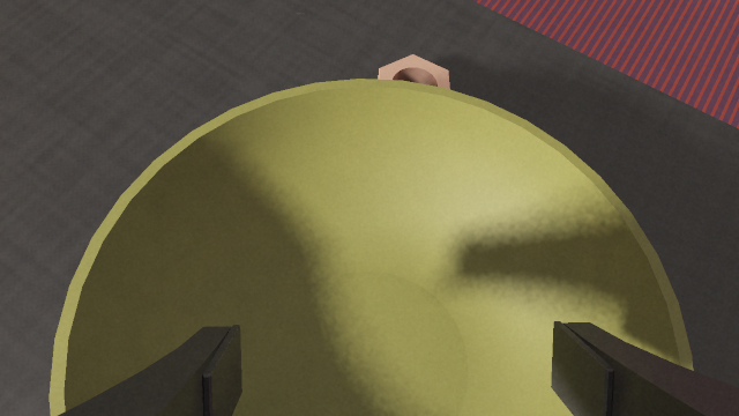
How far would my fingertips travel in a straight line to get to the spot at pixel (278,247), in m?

Approx. 0.069 m.

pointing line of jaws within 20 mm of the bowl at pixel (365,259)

Yes.

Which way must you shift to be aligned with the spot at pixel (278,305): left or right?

Left.

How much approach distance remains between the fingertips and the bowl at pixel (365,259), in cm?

Approx. 6.2 cm.

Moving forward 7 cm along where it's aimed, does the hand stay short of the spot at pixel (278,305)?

No.

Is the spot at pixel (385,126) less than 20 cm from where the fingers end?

Yes.

